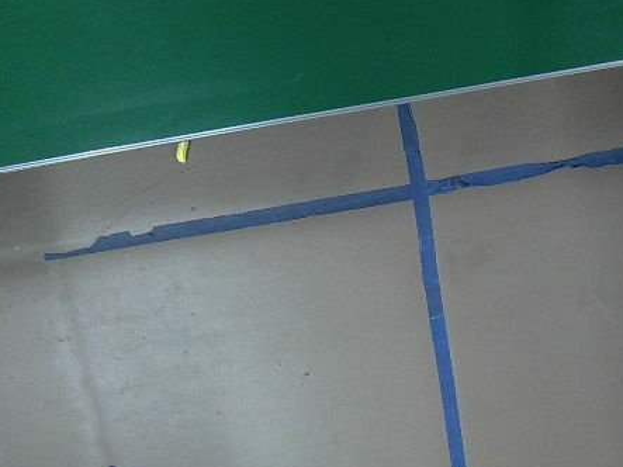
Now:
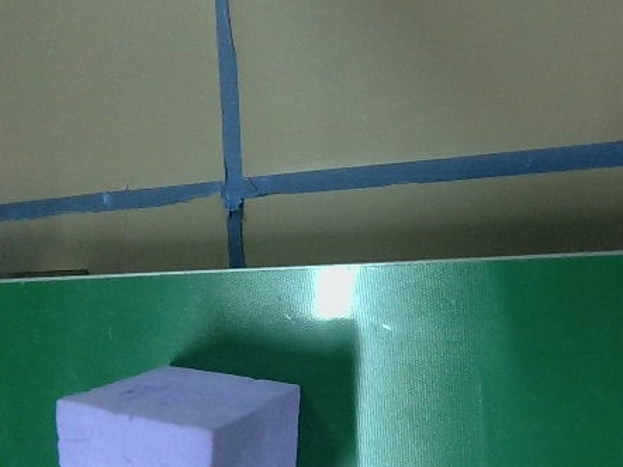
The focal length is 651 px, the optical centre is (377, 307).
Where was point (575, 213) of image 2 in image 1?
out of view
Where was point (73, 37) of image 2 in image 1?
out of view
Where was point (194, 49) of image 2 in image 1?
out of view
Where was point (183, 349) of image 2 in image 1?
out of view
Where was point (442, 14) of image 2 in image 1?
out of view
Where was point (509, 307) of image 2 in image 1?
out of view
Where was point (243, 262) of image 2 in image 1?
out of view
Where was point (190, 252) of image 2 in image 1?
out of view
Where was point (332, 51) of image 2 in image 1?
out of view
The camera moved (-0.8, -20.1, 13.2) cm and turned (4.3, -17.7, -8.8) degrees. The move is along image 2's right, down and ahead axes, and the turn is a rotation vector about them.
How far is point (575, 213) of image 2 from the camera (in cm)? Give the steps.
Match in image 1: out of view, so can't triangulate
Depth by eye ≈ 27.3 cm
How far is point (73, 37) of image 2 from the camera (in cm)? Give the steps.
Match in image 1: out of view, so can't triangulate
Depth by eye ≈ 34.6 cm
